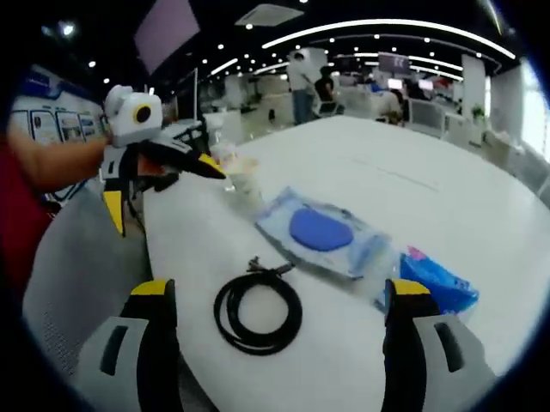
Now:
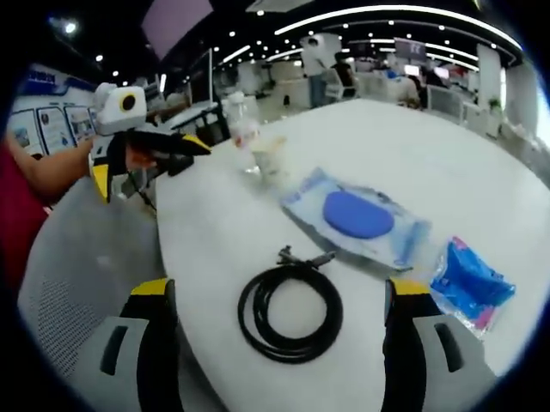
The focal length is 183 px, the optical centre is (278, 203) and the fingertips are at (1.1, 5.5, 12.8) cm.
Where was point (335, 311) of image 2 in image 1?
[296, 312]
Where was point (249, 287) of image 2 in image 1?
[224, 291]
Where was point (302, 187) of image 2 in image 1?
[272, 205]
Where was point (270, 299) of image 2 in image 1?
[240, 302]
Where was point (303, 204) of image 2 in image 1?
[272, 221]
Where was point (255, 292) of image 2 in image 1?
[228, 295]
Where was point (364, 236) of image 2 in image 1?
[324, 249]
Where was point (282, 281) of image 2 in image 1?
[251, 287]
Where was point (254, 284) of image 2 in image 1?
[228, 288]
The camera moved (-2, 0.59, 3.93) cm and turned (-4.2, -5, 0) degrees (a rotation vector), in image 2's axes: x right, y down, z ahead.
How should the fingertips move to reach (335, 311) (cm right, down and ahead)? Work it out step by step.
In image 1: (296, 312)
Lens distortion: too large to triangulate
Depth ≈ 14.6 cm
Right of the camera ≈ 5.5 cm
Down from the camera ≈ 10.4 cm
From the fingertips = (right, down, depth) - fingertips = (5.5, 10.4, 14.6) - (1.1, 5.5, 12.8) = (4.4, 4.9, 1.8) cm
Between the fingers? no
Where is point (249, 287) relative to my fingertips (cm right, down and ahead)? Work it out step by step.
In image 1: (224, 291)
Lens distortion: too large to triangulate
Depth ≈ 18.2 cm
Right of the camera ≈ -3.1 cm
Down from the camera ≈ 9.3 cm
From the fingertips = (right, down, depth) - fingertips = (-3.1, 9.3, 18.2) - (1.1, 5.5, 12.8) = (-4.2, 3.8, 5.4) cm
Between the fingers? no
